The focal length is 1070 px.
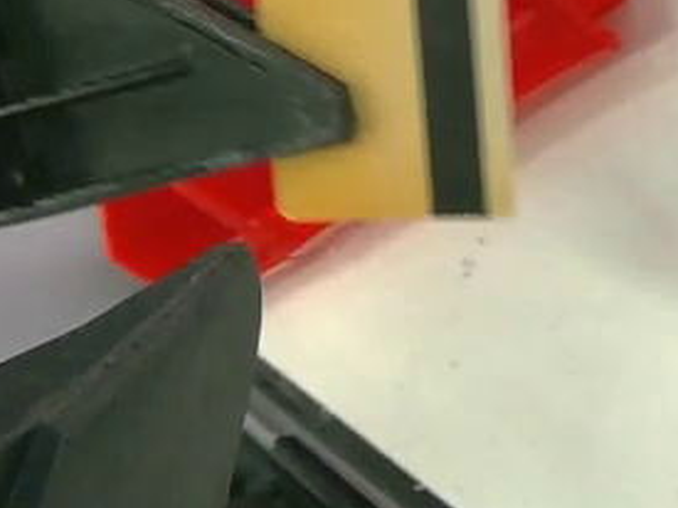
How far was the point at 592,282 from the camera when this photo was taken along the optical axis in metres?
0.392

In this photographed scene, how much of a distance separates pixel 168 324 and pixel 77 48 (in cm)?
13.8

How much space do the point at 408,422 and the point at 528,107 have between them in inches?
6.74

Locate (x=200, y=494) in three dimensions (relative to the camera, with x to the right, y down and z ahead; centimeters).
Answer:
(-1.5, 2.7, 12.8)

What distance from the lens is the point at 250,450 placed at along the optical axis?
0.635m

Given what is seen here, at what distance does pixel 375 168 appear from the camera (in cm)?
23.1

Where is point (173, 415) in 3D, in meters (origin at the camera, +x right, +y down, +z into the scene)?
(-0.016, 0.016, 0.117)

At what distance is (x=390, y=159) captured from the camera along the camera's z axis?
230 mm

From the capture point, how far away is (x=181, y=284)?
0.128 meters

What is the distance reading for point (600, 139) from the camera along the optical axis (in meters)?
0.381

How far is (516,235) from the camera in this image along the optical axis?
0.430 metres

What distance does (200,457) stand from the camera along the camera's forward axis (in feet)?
0.418

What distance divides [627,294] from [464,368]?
110mm

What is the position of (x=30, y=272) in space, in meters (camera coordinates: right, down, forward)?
(-0.213, 0.010, 0.807)

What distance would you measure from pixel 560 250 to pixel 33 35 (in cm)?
22.8

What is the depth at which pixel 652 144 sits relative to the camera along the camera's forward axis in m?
0.358
